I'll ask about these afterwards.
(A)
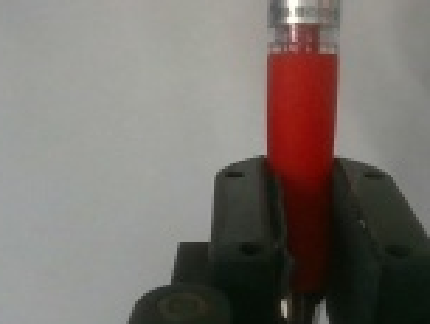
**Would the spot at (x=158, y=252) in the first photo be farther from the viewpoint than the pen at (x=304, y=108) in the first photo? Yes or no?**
yes

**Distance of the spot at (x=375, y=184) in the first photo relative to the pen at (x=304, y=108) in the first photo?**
15 millimeters

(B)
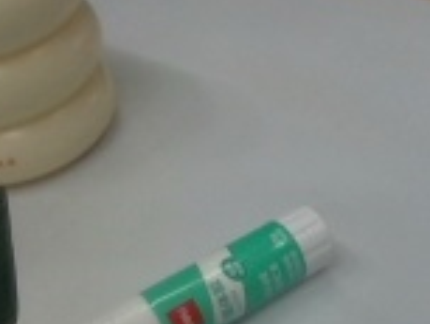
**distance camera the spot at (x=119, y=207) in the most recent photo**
274 millimeters

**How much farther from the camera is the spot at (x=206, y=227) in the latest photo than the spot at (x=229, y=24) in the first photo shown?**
72 millimeters

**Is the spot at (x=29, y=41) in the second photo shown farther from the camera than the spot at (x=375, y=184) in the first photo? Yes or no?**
yes

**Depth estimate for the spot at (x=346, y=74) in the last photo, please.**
336 millimeters

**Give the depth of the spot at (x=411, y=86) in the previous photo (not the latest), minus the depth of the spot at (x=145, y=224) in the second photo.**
-93 millimeters

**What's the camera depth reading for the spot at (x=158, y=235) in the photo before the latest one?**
196 millimeters

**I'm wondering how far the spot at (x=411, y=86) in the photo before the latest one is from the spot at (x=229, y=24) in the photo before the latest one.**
57 millimeters

